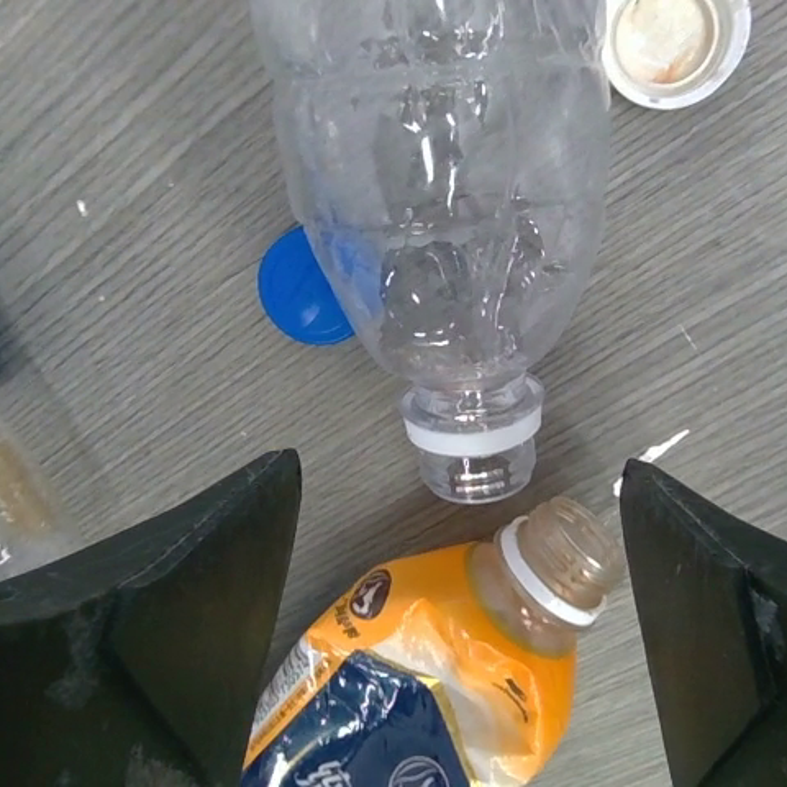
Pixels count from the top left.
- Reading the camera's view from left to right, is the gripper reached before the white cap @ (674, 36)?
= yes
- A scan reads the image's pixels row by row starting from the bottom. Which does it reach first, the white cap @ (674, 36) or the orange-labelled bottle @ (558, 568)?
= the orange-labelled bottle
